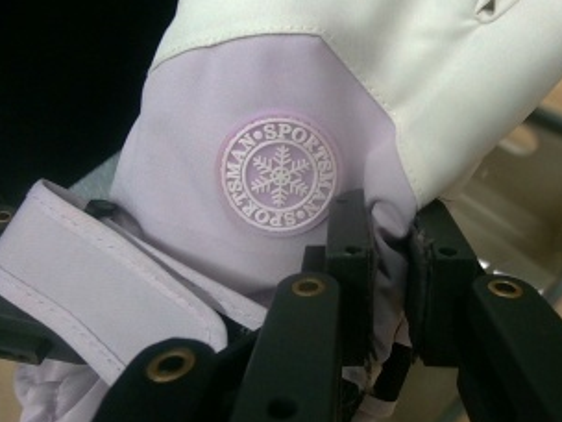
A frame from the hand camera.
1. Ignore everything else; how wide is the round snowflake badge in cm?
approximately 2.7 cm
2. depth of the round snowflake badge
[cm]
approximately 9.2 cm
